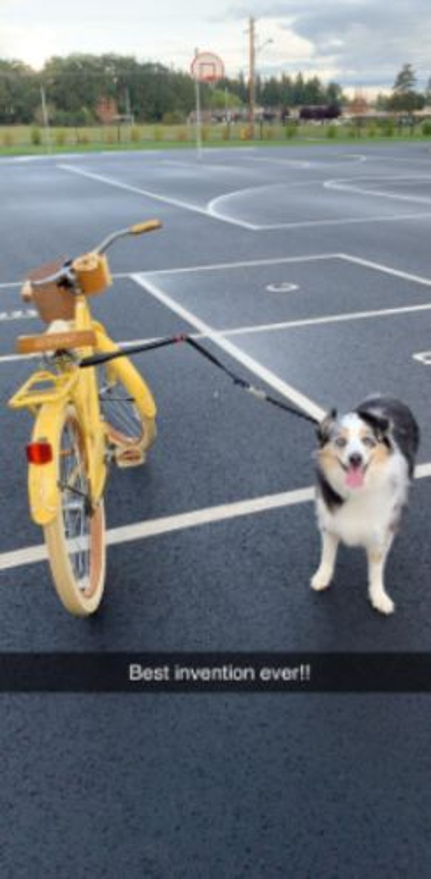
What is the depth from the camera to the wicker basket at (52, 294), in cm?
399.4
